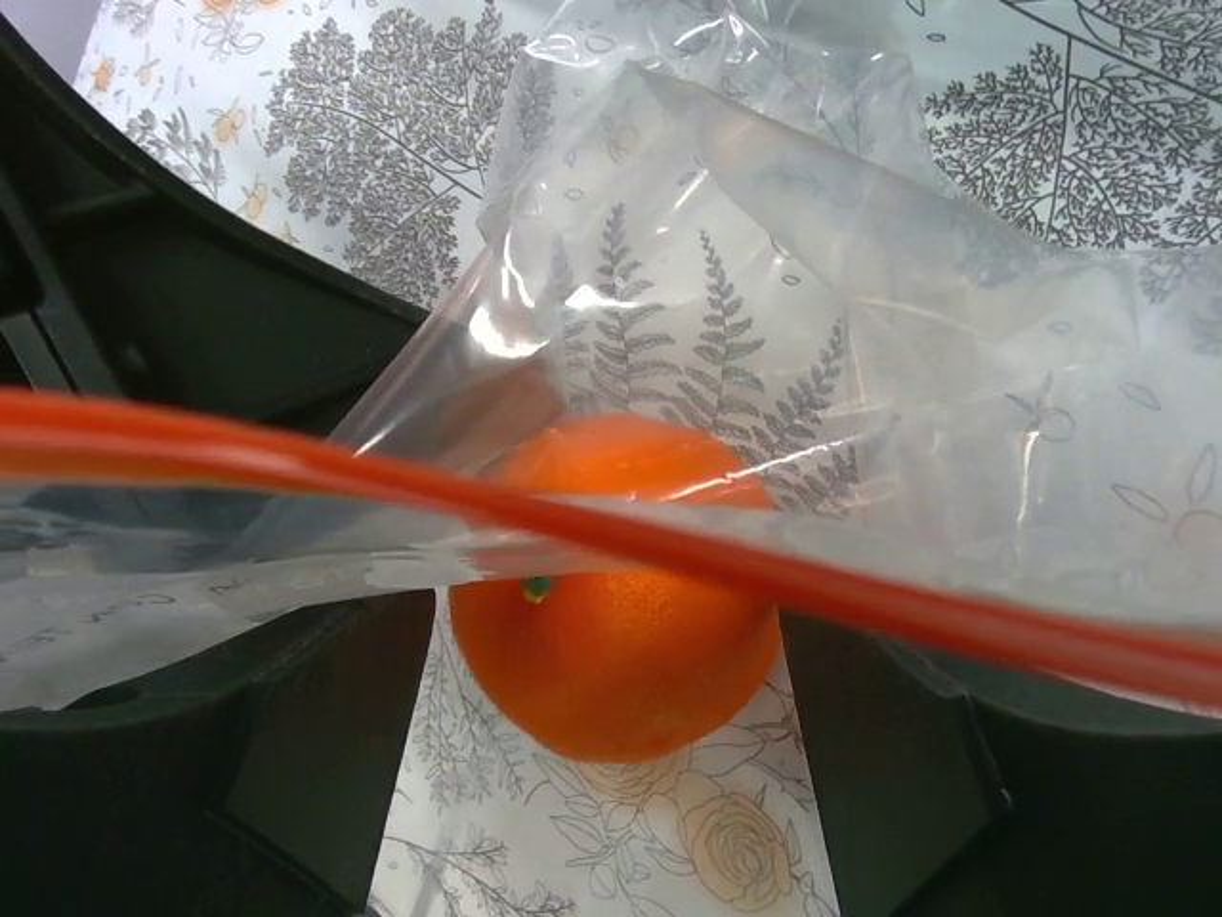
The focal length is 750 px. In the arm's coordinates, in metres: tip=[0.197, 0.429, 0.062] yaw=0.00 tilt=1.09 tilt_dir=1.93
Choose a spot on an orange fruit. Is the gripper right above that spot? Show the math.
Orange fruit: at (617, 667)
Where the gripper would land: (604, 563)
Error right in the image ≈ 0.009 m
Error up in the image ≈ -0.018 m
Image right, in the arm's axes = (cos(yaw), sin(yaw)) = (cos(0.00), sin(0.00)) = (1.000, 0.000)
Image up, in the arm's axes = (-sin(yaw), cos(yaw)) = (0.000, 1.000)
Move = error right · image right + error up · image up = 0.009 · (1.000, 0.000) + (-0.018) · (0.000, 1.000) = (0.009, -0.018) m
Target = tip + move = (0.197, 0.429) + (0.009, -0.018) = (0.206, 0.411) m
Distance to move = √(0.009² + (-0.018)²) = 0.02012 m
Lined up (within 0.02 m)? 0.02012 ≥ 0.02, so no
